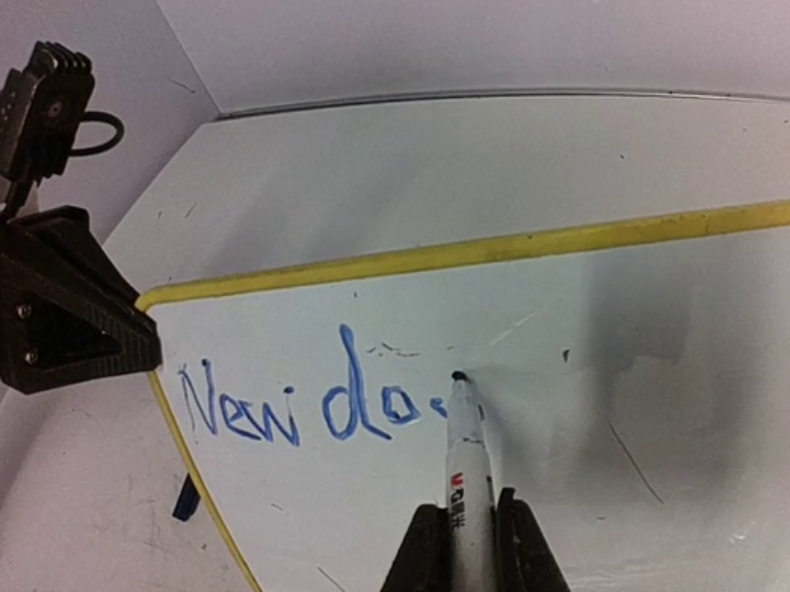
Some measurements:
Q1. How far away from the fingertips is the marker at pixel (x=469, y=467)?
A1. ~1.3 centimeters

